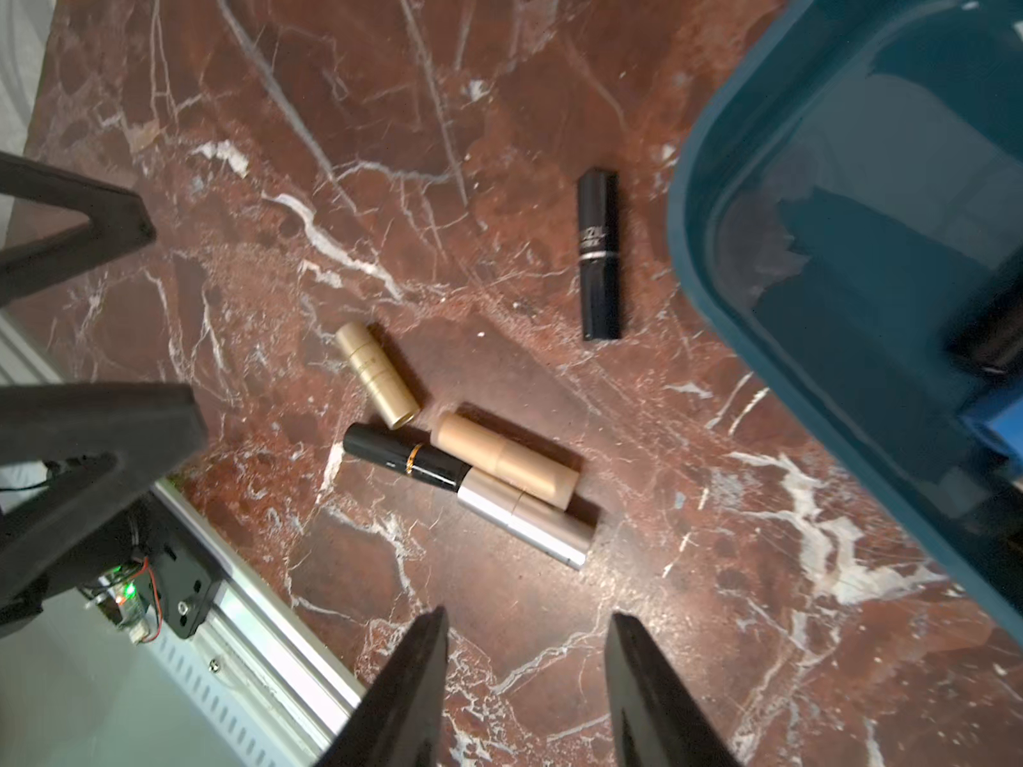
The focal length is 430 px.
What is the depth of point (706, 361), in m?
0.211
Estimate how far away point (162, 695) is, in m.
0.369
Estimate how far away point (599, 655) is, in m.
0.242
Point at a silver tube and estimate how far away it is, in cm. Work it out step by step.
Location: (557, 534)
Opposite edges: (462, 482), (587, 550)
Apparent size = √((587 − 462)² + (550 − 482)²) = 142 px
Actual size ≈ 7.4 cm
Depth = focal length × actual size / apparent size = 430 × 7.4 / 142 = 22.4 cm
